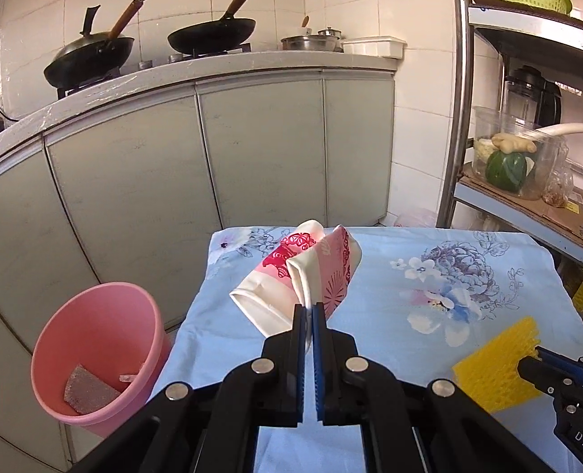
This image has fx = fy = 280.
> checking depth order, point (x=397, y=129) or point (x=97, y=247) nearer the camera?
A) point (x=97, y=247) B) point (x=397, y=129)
A
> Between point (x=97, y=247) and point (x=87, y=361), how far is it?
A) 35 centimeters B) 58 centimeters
A
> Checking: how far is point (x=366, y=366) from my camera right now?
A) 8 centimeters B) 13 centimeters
A
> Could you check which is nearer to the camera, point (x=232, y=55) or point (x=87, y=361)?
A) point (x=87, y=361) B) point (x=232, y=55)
A
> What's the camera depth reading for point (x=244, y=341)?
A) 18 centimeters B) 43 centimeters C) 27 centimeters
C
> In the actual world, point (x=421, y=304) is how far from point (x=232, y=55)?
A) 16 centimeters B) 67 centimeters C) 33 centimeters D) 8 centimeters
B
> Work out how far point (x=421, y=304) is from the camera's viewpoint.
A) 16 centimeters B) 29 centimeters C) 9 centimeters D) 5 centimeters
B
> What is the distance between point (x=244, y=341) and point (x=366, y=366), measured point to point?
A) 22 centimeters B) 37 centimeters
A
